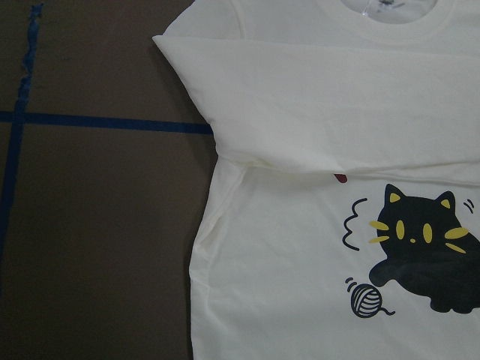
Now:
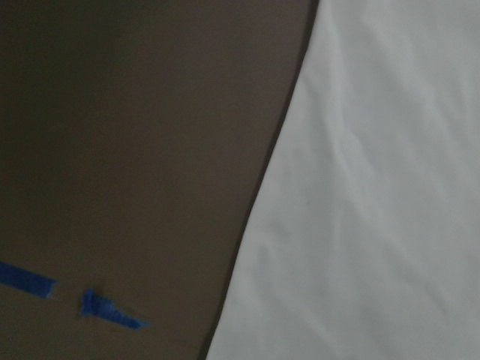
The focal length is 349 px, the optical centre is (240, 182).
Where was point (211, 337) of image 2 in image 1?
out of view
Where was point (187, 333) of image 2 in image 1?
out of view
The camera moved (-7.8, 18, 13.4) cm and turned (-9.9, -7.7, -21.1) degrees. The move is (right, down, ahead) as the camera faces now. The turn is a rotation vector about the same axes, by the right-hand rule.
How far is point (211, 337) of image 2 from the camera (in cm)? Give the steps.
Same point in image 1: out of view, so can't triangulate
Depth ~ 17.9 cm
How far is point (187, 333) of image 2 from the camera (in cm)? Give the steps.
Same point in image 1: out of view, so can't triangulate
Depth ~ 17.8 cm
